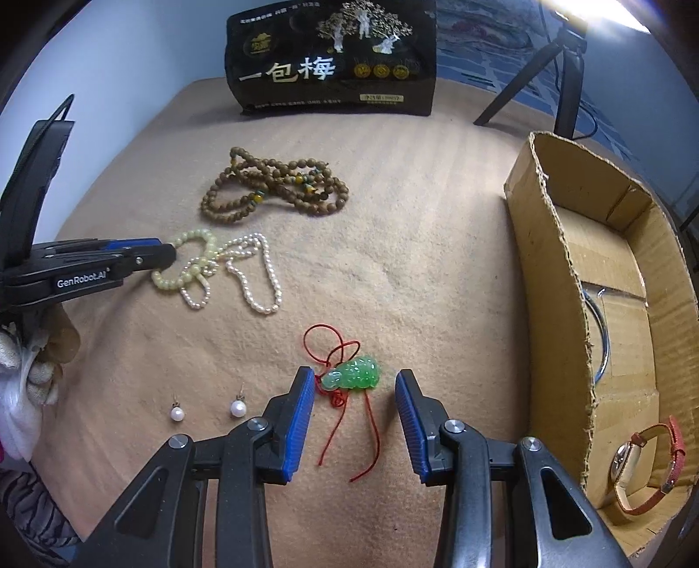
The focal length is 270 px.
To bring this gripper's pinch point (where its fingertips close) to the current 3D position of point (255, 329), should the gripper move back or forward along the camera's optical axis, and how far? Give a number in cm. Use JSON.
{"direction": "forward", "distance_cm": 1.9}

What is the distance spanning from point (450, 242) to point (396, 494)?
0.500ft

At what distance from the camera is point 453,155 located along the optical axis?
0.674 feet

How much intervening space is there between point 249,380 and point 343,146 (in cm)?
20.8

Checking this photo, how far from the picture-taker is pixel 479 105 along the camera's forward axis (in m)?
0.257

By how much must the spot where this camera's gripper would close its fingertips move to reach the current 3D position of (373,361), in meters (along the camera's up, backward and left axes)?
(0.007, -0.005, -0.010)

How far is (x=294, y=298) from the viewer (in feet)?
0.507

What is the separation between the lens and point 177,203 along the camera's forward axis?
203mm

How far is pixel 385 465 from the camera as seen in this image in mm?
114

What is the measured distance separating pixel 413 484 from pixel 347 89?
0.339m

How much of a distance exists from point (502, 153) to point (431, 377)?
236mm

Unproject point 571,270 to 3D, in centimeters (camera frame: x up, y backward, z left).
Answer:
(1.3, -8.2, -9.0)

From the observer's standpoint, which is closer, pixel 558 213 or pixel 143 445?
pixel 143 445

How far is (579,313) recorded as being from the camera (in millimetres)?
75

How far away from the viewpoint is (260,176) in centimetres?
20.0

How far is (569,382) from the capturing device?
7.8 centimetres

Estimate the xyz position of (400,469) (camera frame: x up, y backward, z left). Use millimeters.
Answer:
(-82, -113, -24)

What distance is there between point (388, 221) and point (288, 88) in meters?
0.211

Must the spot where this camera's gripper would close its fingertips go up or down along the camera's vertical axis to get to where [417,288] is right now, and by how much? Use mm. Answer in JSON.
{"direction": "up", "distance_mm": 45}

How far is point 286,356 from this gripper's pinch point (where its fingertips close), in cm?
3.9

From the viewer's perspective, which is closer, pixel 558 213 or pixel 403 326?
pixel 403 326

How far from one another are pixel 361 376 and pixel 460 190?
15.9cm

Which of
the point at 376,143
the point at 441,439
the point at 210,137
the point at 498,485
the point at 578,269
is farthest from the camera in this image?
the point at 210,137

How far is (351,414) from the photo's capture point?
0.414 feet

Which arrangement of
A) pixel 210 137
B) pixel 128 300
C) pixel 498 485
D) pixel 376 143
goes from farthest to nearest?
1. pixel 210 137
2. pixel 376 143
3. pixel 128 300
4. pixel 498 485

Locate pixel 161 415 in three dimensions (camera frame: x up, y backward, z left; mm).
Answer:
(-71, -128, 121)

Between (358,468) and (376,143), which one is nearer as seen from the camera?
(358,468)
